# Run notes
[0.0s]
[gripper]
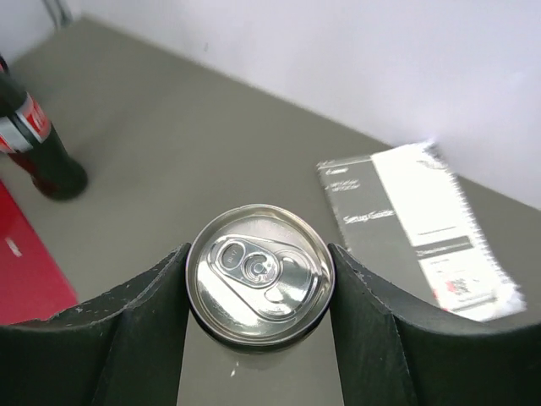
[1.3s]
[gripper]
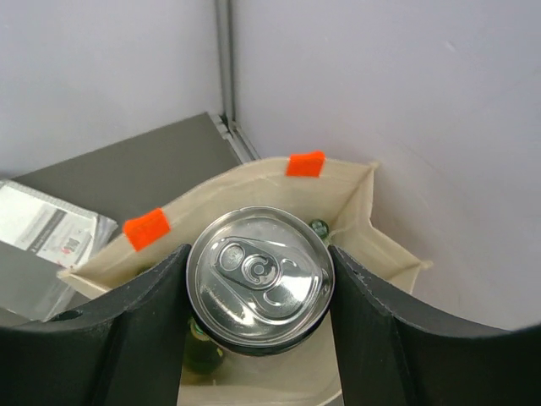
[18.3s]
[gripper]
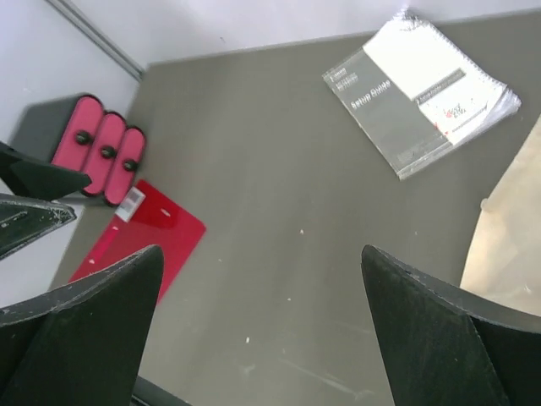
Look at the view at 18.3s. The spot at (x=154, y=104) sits 83.8 centimetres from the camera.
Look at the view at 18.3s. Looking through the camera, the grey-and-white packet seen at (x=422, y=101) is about 50.9 centimetres away.
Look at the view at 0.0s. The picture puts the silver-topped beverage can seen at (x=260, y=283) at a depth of 11.9 centimetres.
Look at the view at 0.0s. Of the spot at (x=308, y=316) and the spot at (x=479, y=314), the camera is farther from the spot at (x=479, y=314).
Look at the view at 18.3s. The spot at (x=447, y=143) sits 46.9 centimetres from the camera.
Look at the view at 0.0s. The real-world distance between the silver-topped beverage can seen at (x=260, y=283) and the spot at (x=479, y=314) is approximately 38.3 centimetres.
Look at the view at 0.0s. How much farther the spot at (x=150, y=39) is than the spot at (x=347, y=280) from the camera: 50.4 centimetres.
